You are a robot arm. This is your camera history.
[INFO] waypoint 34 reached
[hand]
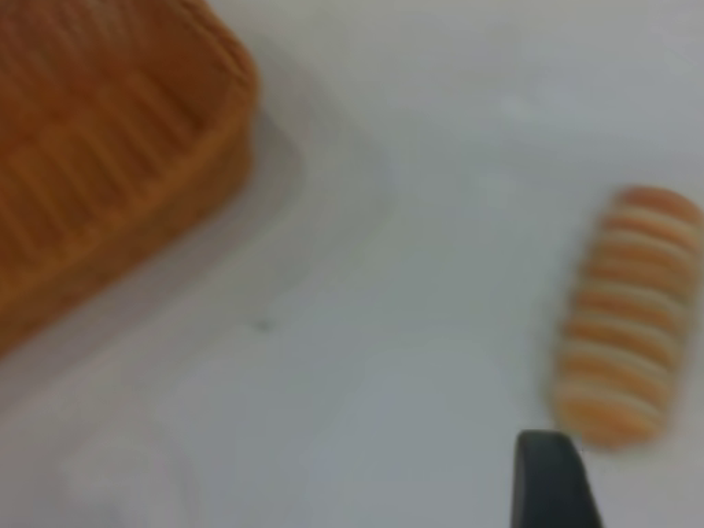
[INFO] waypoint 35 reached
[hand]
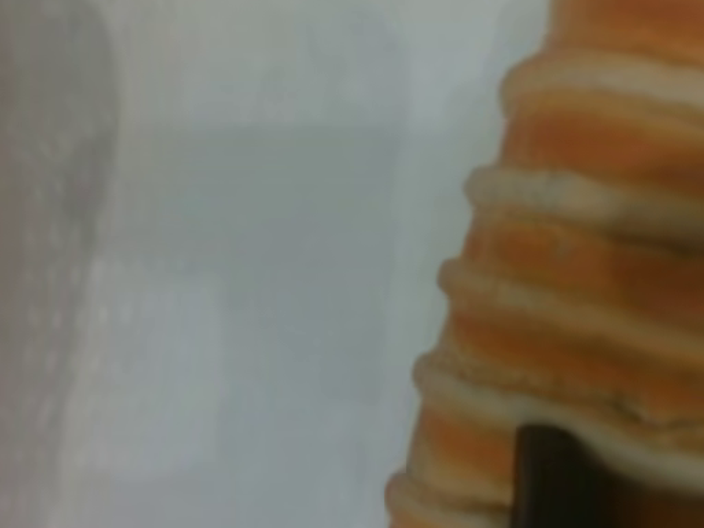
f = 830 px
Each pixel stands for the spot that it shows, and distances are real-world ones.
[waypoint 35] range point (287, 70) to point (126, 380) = 7.0 centimetres.
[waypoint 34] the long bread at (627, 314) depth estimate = 40.2 centimetres.
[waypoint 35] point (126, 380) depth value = 17.1 centimetres.
